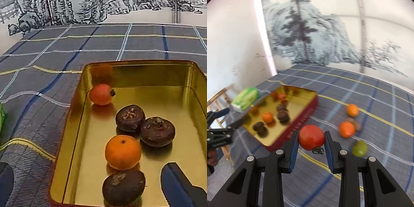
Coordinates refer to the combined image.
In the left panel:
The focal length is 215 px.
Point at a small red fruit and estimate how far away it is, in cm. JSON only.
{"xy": [101, 93], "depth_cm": 30.4}
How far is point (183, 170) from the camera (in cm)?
21.2
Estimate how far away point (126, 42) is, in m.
0.522
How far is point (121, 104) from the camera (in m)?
0.319
